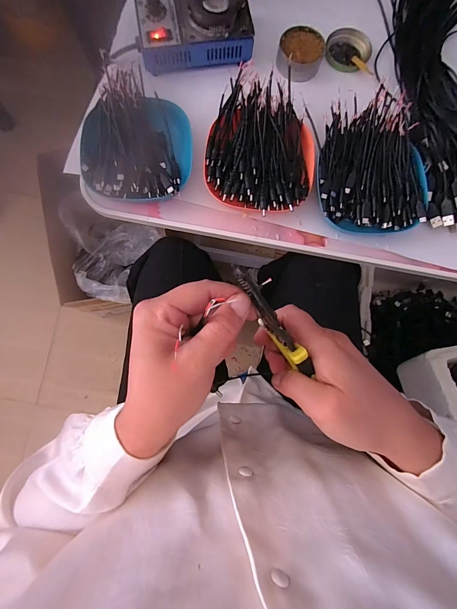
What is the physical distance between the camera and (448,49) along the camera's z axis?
18.33 inches

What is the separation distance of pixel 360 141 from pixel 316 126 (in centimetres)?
5.9

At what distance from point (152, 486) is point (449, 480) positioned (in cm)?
21.7

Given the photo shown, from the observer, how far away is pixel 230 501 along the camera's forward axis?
0.720 ft

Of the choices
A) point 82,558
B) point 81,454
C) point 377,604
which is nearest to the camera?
point 377,604

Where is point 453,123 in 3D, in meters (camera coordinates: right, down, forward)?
(0.299, -0.241, 0.412)

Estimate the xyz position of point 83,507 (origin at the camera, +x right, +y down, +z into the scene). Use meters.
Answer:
(-0.101, 0.142, 0.216)

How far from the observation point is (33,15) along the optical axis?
0.900 meters

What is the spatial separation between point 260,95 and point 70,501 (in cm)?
46.5

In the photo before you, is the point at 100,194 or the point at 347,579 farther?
the point at 100,194

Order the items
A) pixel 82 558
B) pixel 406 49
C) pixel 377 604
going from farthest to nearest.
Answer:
pixel 406 49
pixel 82 558
pixel 377 604

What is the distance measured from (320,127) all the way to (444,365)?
1.468 feet

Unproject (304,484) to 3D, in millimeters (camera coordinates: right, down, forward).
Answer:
(57, 135, 231)

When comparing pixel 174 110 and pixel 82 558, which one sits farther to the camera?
pixel 174 110

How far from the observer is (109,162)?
383 mm

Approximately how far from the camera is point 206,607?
0.549ft

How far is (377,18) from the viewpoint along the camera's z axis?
464mm

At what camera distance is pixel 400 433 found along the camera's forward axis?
0.211 meters

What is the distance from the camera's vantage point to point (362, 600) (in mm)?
168

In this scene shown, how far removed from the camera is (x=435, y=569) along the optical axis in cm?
18.4

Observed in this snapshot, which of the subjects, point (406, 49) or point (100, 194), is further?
point (406, 49)

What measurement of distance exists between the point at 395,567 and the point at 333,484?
5.7 centimetres

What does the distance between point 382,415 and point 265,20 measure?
1.818 feet
